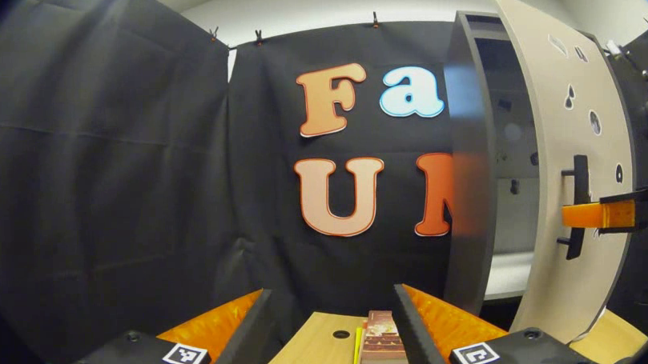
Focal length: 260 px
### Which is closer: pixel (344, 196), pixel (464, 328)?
pixel (464, 328)

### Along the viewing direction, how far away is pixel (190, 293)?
27.3 in

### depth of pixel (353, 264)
35.5 in

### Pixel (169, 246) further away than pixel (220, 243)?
no

